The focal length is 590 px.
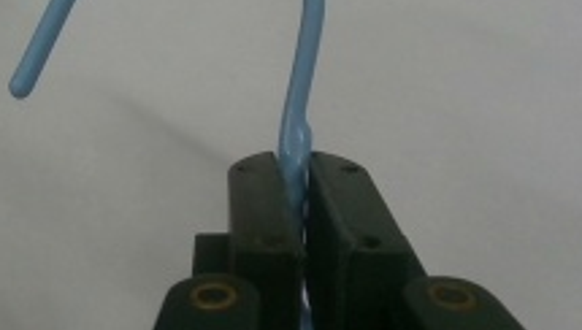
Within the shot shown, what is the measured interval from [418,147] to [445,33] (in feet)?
0.138

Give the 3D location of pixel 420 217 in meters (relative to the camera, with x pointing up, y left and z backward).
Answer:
(-0.015, -0.037, -0.174)

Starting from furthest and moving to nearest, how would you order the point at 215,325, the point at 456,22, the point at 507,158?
the point at 456,22 → the point at 507,158 → the point at 215,325

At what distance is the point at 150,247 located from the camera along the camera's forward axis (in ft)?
0.584

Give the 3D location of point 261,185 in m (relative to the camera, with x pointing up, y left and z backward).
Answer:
(-0.003, 0.005, -0.095)

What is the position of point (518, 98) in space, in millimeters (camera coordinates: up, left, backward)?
(20, -68, -186)

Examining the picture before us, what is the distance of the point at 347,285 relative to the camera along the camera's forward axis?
7.6 cm

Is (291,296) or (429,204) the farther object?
(429,204)

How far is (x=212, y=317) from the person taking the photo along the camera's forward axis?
6.6 cm

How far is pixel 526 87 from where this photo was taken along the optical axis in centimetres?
18.7

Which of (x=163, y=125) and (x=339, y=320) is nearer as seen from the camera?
(x=339, y=320)

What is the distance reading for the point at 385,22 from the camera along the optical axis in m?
0.202

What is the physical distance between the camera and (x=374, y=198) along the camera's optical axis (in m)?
0.091

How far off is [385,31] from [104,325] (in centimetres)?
13.0

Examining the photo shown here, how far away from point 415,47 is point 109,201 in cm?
11.1

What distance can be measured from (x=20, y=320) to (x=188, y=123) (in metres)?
0.081

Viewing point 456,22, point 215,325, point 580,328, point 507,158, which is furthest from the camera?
point 456,22

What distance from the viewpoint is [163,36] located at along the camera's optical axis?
0.685 feet

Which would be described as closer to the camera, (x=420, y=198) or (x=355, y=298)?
(x=355, y=298)

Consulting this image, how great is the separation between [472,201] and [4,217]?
14.7cm

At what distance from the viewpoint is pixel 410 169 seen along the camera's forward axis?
18.0 cm

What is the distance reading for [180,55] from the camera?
205 millimetres
